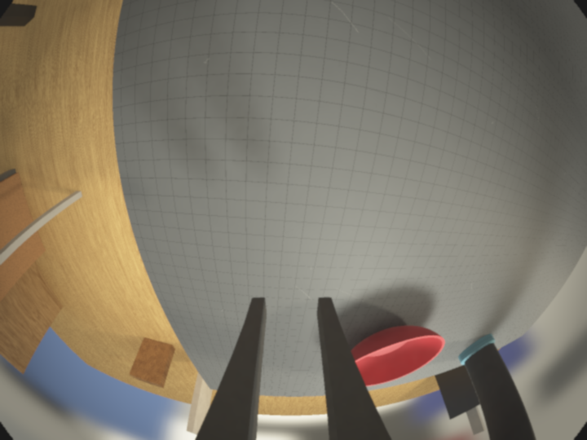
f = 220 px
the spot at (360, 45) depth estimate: 0.089 m
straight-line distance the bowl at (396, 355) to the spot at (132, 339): 2.456 m
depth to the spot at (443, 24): 0.075 m
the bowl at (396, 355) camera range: 0.234 m
